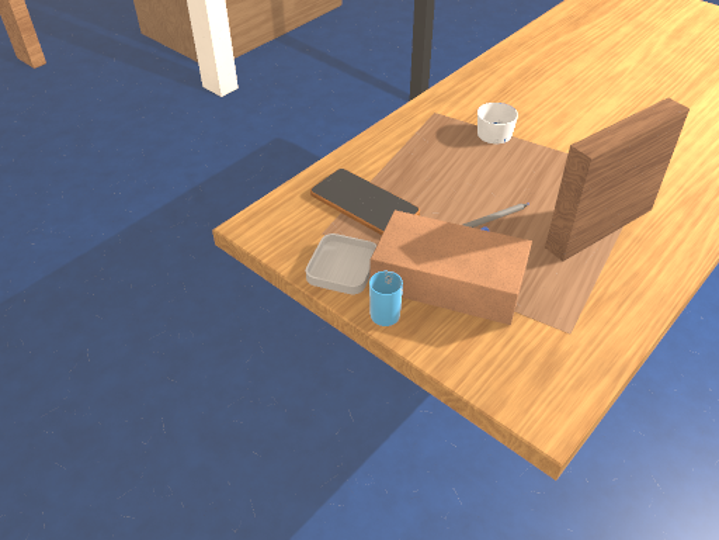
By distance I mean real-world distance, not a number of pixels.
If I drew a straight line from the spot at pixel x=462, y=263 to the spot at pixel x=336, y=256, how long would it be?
16 cm
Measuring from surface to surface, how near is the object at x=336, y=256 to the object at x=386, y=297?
3 cm
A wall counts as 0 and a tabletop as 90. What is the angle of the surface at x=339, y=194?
90°
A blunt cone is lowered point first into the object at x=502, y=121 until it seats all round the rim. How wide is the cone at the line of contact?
6 cm
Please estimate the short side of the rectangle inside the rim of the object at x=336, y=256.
7 cm
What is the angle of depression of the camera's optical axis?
45°
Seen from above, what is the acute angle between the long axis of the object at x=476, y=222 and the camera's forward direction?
64°
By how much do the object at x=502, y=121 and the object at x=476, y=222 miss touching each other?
14 cm
